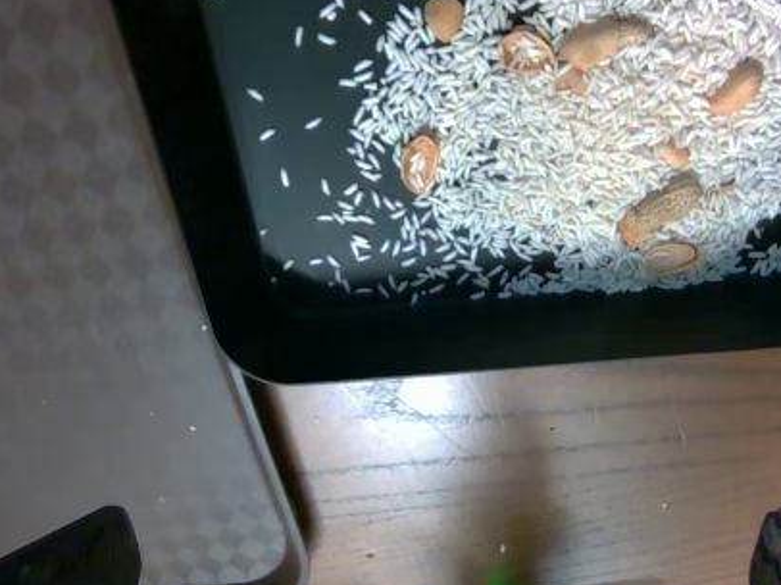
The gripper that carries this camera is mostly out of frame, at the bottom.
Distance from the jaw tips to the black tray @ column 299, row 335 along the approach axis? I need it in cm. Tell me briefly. Roughly 15.6 centimeters ahead of the tips.
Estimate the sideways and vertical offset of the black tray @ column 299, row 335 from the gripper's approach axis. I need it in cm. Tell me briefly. Move 5.6 centimeters left and 3.3 centimeters down.
